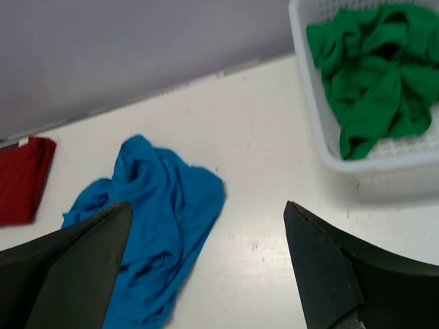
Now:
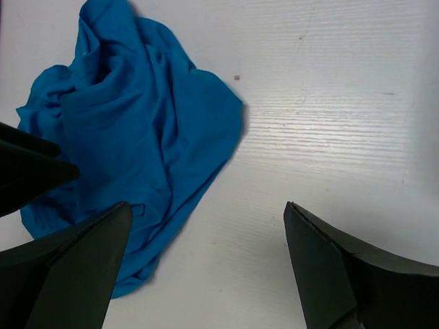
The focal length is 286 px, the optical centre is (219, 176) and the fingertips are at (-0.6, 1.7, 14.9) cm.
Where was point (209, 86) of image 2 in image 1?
[202, 172]
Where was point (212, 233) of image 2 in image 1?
[214, 268]
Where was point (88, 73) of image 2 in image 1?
[125, 177]
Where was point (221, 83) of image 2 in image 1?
[208, 171]
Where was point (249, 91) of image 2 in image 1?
[225, 175]
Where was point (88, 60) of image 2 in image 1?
[126, 169]
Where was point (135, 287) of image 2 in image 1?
[158, 326]
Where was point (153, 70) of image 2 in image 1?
[167, 169]
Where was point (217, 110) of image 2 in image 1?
[208, 185]
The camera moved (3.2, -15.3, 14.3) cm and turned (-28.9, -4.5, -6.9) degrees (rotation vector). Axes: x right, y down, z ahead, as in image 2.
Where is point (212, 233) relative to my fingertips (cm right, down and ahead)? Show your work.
Same point in image 1: (214, 268)
Lens distortion: small
Without the rotation = (214, 268) rotated by (28.9, 4.5, 6.9) degrees = (235, 120)
Shift in y = 120 − 233 = -113 px
Pixels from centre = 120 − 176 = -56 px
Depth = (focal length × move down − pixels from centre × move ahead) / shift = (286 × (-15.3) − (-56) × 14.3) / (-113) = (-4375.8 − (-800.8)) / (-113) = -3575 / (-113) = 31.6 cm
Right of the camera = (x − centre x) × depth / focal length = (212 − 219) × 31.6 / 286 = -0.8 cm
Down from the camera = (y − centre y) × depth / focal length = (233 − 176) × 31.6 / 286 = 6.3 cm
From the fingertips = (right, down, depth) − fingertips = (-0.8, 6.3, 31.6) − (-0.6, 1.7, 14.9) = (-0.2, 4.6, 16.7) cm
Between the fingers? no
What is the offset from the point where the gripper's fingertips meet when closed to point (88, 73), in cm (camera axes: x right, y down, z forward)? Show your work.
Same point in image 1: (125, 177)
Lens distortion: small
Without the rotation = (125, 177) rotated by (28.9, 4.5, 6.9) degrees = (148, 9)
Shift in y = 9 − 73 = -64 px
Pixels from centre = 9 − 176 = -167 px
Depth = (focal length × move down − pixels from centre × move ahead) / shift = (286 × (-15.3) − (-167) × 14.3) / (-64) = (-4375.8 − (-2388.1)) / (-64) = -1987.7 / (-64) = 31.1 cm
Right of the camera ≈ -14.5 cm
Down from the camera ≈ -11.3 cm
From the fingertips = (right, down, depth) − fingertips = (-14.5, -11.3, 31.1) − (-0.6, 1.7, 14.9) = (-13.9, -13.0, 16.2) cm
Between the fingers? no
